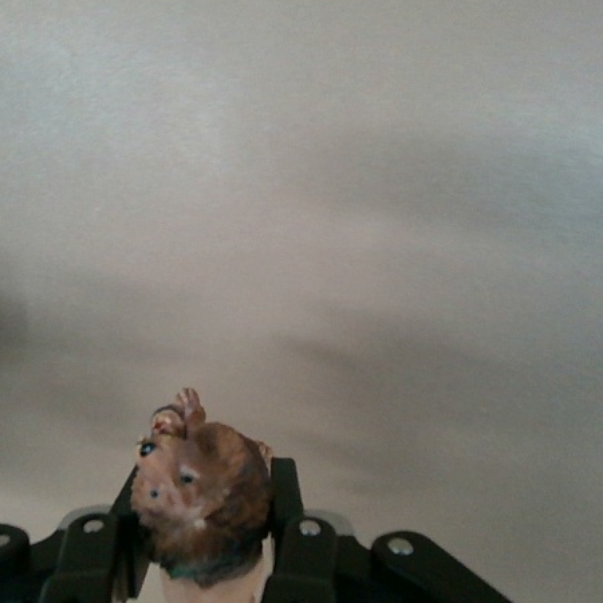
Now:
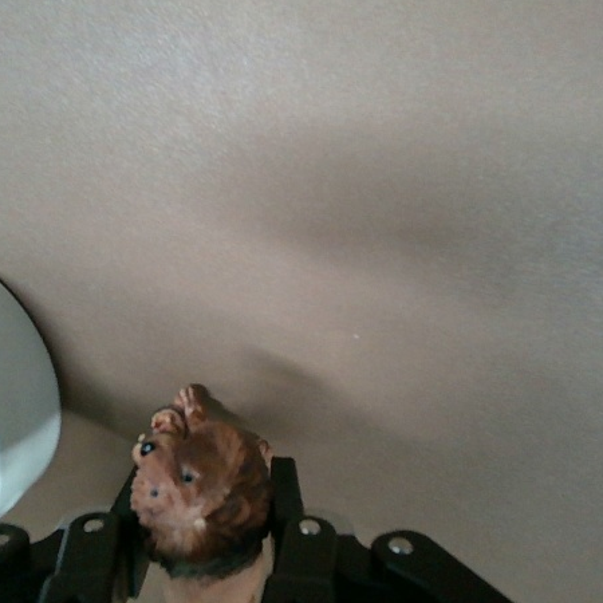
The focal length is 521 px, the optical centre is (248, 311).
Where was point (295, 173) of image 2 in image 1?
[27, 106]
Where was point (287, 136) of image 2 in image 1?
[15, 82]
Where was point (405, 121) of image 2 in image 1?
[81, 58]
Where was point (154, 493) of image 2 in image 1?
moved
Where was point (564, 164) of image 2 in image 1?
[180, 65]
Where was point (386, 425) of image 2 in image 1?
[135, 266]
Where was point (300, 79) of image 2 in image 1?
[13, 44]
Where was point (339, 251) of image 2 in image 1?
[69, 151]
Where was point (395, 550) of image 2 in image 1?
on the gripper
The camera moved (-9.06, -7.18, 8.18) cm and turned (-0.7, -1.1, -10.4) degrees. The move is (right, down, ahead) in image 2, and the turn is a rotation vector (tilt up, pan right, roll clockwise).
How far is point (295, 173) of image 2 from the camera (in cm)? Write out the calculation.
Match in image 1: (27, 106)
Lens distortion: small
Without the rotation = (27, 106) rotated by (0.7, 1.1, 10.4) degrees = (78, 65)
Disparity in x = 78 - 295 = -217 px
Pixels from centre = 78 - 248 = -170 px
Depth = (focal length * move right - pixels from centre * move ahead) / disparity = (521 * (-9.06) - (-170) * 8.18) / (-217) = (-4720.26 - (-1390.6)) / (-217) = -3329.66 / (-217) = 15.3 cm
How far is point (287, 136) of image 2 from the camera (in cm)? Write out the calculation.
Match in image 1: (15, 82)
Lens distortion: small
Without the rotation = (15, 82) rotated by (0.7, 1.1, 10.4) degrees = (71, 39)
Disparity in x = 71 - 287 = -216 px
Pixels from centre = 71 - 248 = -177 px
Depth = (focal length * move right - pixels from centre * move ahead) / disparity = (521 * (-9.06) - (-177) * 8.18) / (-216) = (-4720.26 - (-1447.86)) / (-216) = -3272.4 / (-216) = 15.2 cm
